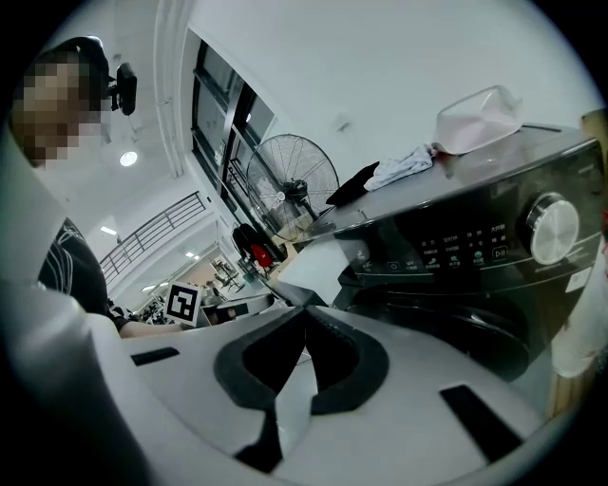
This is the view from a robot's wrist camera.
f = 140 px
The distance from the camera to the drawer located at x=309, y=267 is 0.31 m.
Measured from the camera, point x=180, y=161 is 3.69 m away.
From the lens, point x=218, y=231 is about 5.07 m away.
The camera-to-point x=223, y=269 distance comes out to 5.08 m.
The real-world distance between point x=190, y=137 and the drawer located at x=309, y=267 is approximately 5.38 m.
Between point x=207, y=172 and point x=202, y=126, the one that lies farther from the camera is point x=207, y=172.
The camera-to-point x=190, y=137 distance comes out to 3.05 m.
